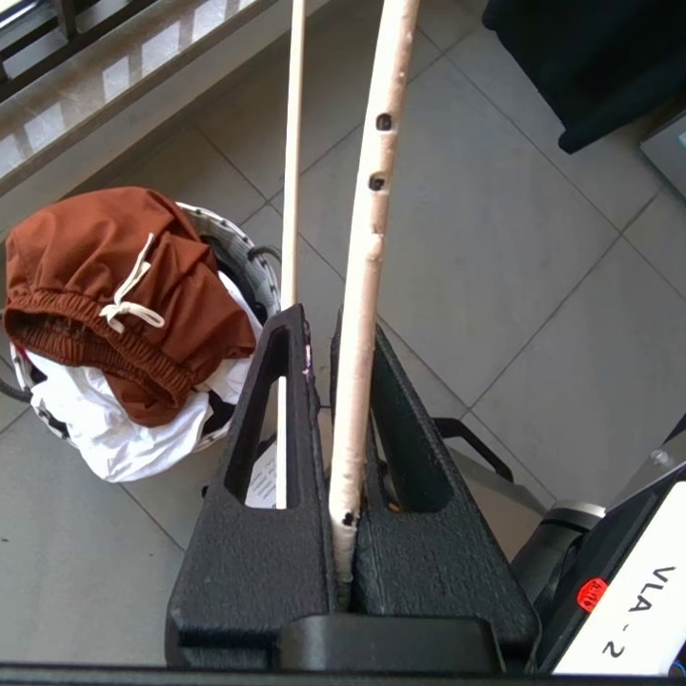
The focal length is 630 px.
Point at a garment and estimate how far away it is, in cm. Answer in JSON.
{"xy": [122, 308], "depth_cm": 72.9}
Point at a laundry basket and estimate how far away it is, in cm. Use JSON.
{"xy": [240, 255], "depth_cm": 92.7}
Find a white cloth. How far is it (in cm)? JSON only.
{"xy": [131, 451], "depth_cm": 80.6}
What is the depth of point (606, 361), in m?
1.400
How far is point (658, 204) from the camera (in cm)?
151.1
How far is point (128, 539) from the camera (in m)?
1.122
